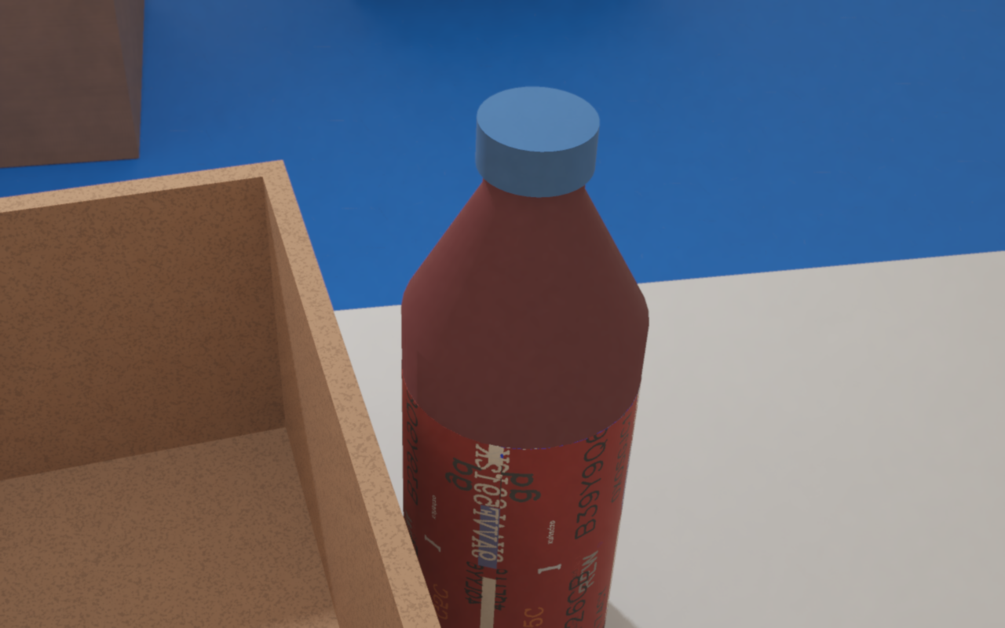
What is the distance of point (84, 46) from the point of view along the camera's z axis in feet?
5.454

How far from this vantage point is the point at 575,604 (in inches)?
15.64

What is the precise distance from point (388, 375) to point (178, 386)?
0.093 m

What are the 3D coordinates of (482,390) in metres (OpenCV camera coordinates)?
(-0.005, 0.020, 0.334)

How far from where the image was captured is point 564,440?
34.6 centimetres

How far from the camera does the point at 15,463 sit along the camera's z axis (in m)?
0.480

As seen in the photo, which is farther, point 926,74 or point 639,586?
point 926,74

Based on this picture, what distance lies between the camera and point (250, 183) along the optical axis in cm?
43.5

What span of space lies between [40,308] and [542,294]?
201mm

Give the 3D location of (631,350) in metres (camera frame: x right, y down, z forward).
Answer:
(0.034, 0.010, 0.344)

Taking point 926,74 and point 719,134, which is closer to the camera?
point 719,134

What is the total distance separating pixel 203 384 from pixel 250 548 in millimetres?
64

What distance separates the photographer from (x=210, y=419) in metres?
0.496

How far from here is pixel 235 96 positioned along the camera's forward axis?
1.919 metres

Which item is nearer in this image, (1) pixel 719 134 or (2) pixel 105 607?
(2) pixel 105 607

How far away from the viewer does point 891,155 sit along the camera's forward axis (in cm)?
187.0

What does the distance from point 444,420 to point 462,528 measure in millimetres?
40
